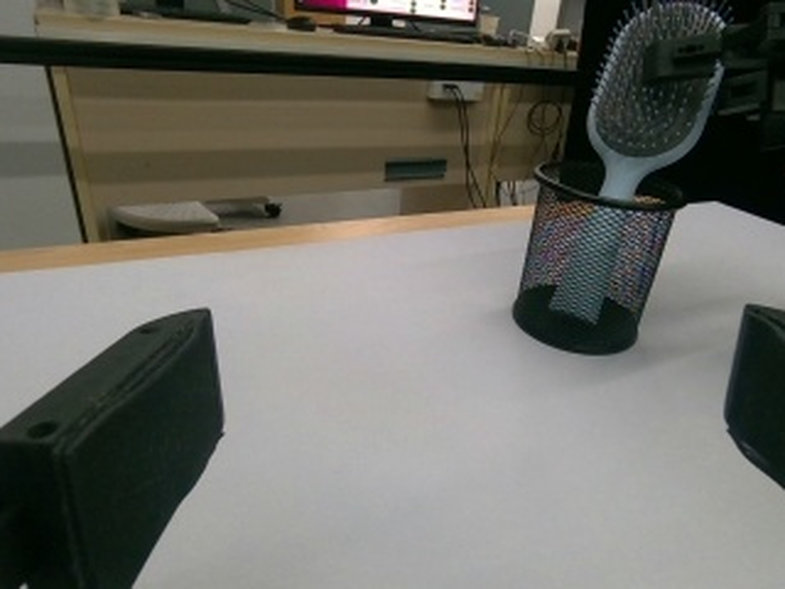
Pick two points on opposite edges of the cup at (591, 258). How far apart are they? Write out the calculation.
Physical size ≈ 7.5 cm
Edges: (527, 243), (654, 274)
Size in the image = √((654 − 527)² + (274 − 243)²) = 131 px
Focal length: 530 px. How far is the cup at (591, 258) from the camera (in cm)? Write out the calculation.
Distance = focal length × physical size / size in the image = 530 × 7.5 / 131 = 30.3 cm
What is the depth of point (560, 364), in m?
0.311
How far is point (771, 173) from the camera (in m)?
0.931
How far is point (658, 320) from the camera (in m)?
0.373
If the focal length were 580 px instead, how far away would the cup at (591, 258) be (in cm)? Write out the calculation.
Distance = focal length × physical size / size in the image = 580 × 7.5 / 131 = 33.2 cm
